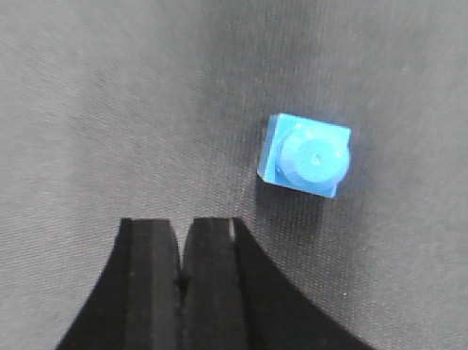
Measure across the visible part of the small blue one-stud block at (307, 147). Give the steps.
Actual span ≈ 3.1 cm
Edges: (297, 189), (314, 120)
Span in pixels = √((314 - 297)² + (189 - 120)²) = 71 px
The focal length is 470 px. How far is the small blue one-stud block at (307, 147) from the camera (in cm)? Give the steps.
Distance from the camera = focal length · actual span / span in pixels = 470 · 3.1 / 71 = 20.5 cm
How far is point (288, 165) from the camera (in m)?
0.202
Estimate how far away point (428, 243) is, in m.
0.229
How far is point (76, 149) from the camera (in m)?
0.240
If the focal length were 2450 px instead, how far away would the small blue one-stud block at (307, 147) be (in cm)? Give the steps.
Distance from the camera = focal length · actual span / span in pixels = 2450 · 3.1 / 71 = 107.0 cm
